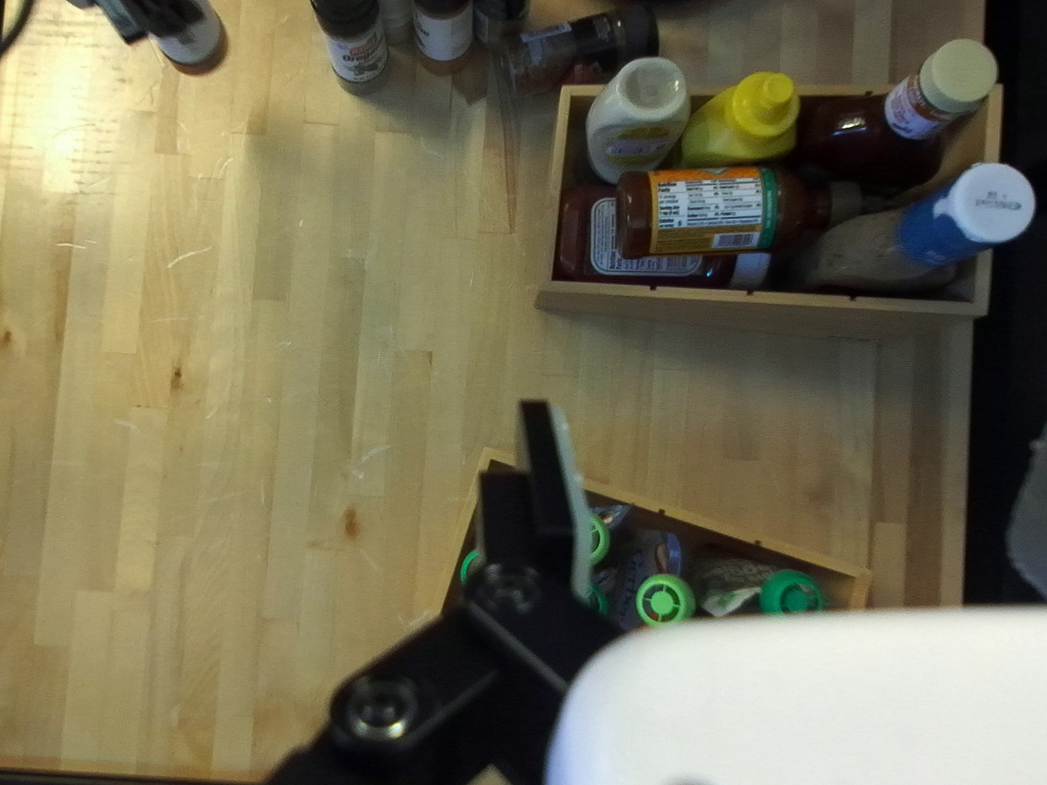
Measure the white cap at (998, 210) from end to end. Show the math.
Physical size ≈ 4.3 cm
Opposite edges: (959, 176), (1022, 231)
Size in the image = √((1022 - 959)² + (231 - 176)²) = 84 px
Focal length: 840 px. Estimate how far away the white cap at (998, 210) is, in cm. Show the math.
Depth = focal length · physical size / size in the image = 840 · 4.3 / 84 = 43.0 cm
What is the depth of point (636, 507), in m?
0.56
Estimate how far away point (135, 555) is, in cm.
63.5
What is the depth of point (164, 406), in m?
0.64
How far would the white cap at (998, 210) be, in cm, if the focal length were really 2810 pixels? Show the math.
Depth = focal length · physical size / size in the image = 2810 · 4.3 / 84 = 143.8 cm
